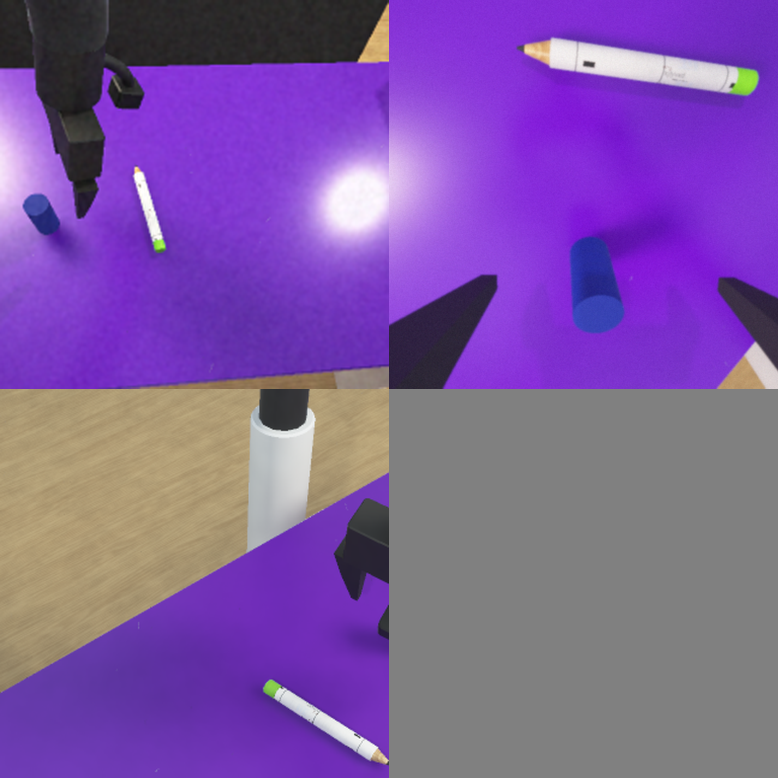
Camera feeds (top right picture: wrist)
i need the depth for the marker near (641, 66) 0.154 metres.
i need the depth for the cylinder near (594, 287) 0.167 metres.
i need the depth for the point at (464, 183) 0.192 metres.
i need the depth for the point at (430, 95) 0.167 metres.
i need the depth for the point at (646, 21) 0.159 metres.
